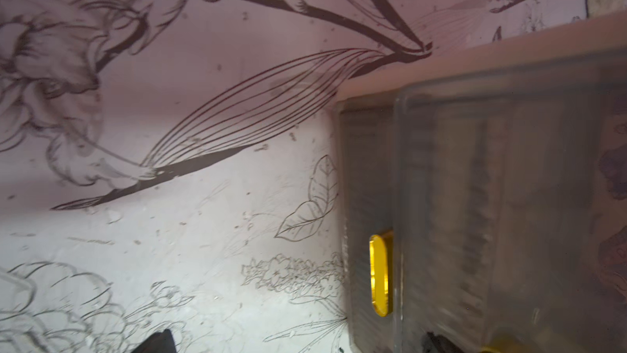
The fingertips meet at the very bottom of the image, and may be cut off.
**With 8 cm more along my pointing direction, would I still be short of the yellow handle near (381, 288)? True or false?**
False.

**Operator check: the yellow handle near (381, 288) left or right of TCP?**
Right, that's it.

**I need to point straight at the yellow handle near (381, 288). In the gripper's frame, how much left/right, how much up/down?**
It's 4.7 cm to the right and 2.3 cm down.

